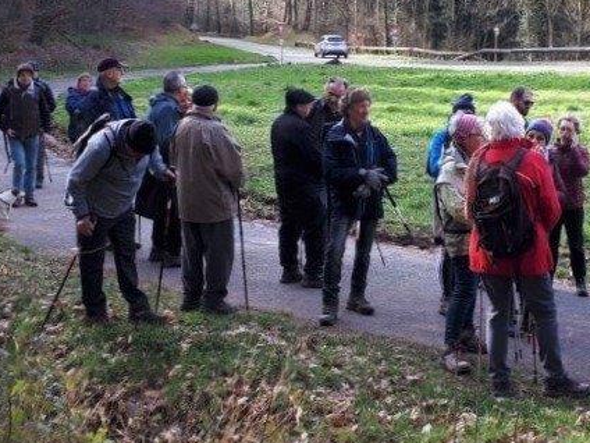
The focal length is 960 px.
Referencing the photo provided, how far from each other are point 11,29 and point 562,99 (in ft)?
101

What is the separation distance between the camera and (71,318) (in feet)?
29.3

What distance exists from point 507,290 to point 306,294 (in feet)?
11.9

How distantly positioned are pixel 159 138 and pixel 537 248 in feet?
19.2

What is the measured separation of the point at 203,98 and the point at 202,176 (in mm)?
749

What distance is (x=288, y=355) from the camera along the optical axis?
8.08m

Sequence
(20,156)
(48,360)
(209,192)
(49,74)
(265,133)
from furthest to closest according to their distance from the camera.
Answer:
(49,74) > (265,133) > (20,156) > (209,192) > (48,360)

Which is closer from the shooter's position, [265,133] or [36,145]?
[36,145]

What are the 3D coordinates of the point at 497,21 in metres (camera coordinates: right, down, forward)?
(13.15, -12.97, 60.40)

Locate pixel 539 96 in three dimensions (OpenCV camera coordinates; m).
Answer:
(7.15, -3.64, 27.27)

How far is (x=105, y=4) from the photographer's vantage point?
185 ft

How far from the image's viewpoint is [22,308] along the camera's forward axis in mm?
9034

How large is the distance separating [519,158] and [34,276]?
5563 millimetres

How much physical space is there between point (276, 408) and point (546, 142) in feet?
14.0

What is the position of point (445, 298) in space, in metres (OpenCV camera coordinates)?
(1.54, 0.78, 9.71)

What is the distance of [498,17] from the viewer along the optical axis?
6045 centimetres

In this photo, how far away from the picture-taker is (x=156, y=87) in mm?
37120

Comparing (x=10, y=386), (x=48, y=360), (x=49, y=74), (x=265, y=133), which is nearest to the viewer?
(x=10, y=386)

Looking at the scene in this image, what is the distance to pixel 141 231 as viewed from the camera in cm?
1428

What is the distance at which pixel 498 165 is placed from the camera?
7036mm

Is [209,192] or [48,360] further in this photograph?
[209,192]

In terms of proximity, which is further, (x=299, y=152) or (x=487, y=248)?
(x=299, y=152)

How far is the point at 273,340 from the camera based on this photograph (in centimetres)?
856
